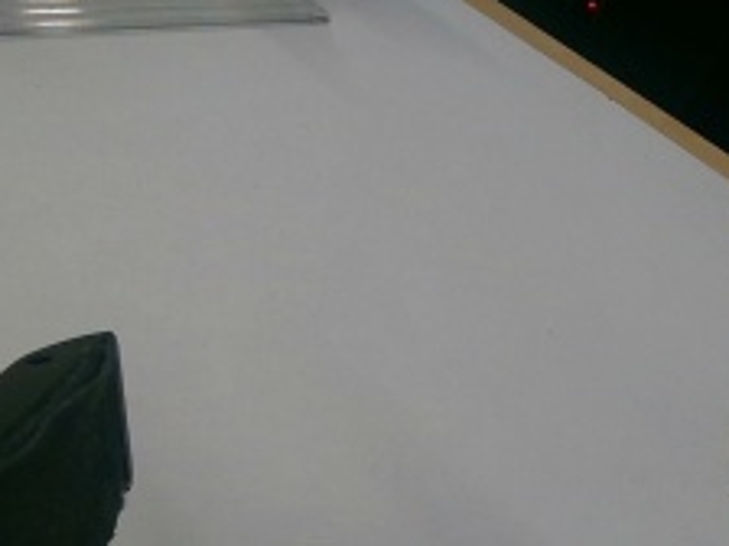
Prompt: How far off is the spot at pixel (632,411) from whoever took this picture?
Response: 9.1 in

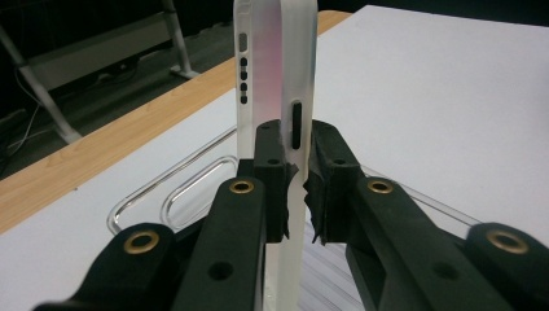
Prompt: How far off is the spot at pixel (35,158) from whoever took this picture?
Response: 51.0 in

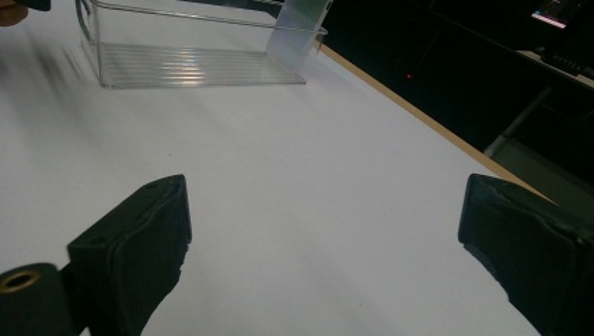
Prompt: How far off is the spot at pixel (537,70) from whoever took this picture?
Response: 35.2 in

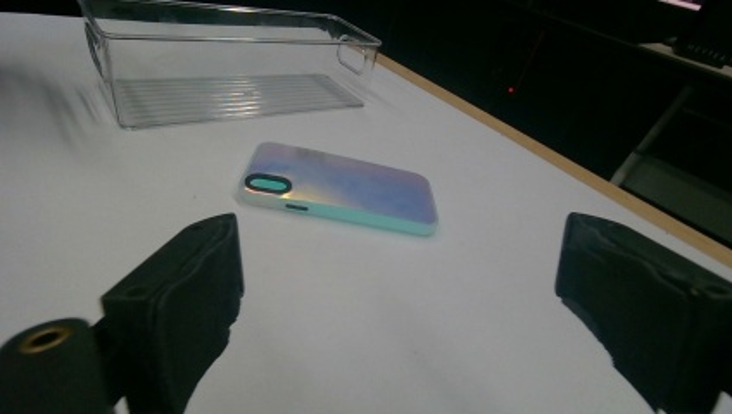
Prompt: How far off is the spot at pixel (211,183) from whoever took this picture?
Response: 10.6 in

